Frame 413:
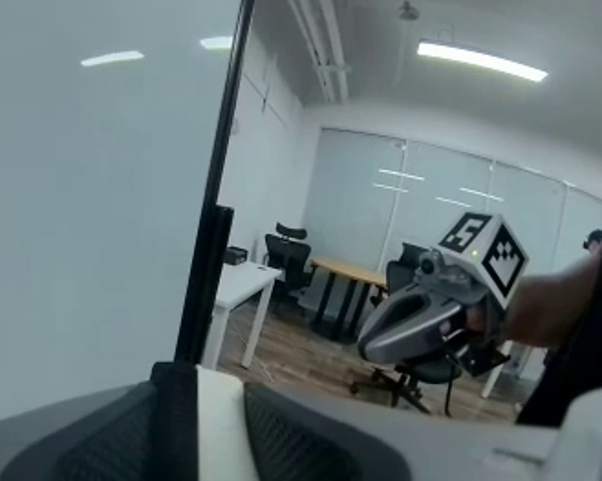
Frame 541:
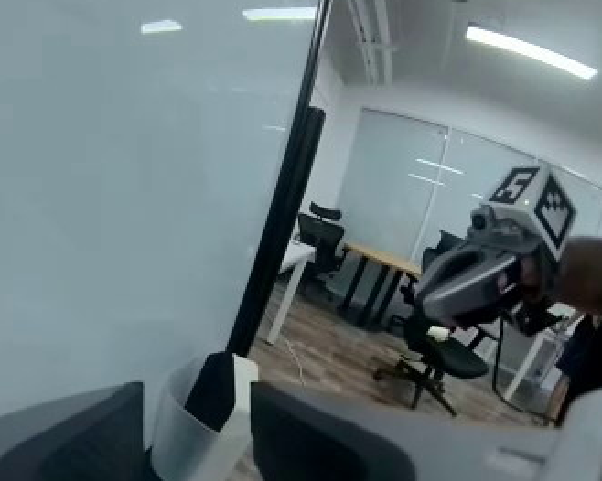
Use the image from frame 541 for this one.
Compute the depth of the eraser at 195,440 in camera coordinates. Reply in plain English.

Looks like 5.9 in.

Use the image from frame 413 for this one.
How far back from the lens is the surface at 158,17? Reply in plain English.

Roughly 4.8 in from the viewpoint.

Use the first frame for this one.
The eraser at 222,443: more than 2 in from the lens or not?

Yes.

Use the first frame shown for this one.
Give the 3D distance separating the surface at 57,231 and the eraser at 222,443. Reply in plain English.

roughly 4.8 in

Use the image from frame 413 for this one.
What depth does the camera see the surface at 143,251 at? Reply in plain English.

Roughly 6.4 in.

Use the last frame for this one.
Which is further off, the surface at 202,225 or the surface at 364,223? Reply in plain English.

The surface at 364,223 sits farther back.

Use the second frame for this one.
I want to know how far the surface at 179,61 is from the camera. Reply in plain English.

About 3.7 in from the camera.

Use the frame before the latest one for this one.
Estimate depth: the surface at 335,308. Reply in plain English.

137.4 in or so.

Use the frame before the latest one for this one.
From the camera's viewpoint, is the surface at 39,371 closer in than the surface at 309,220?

Yes.

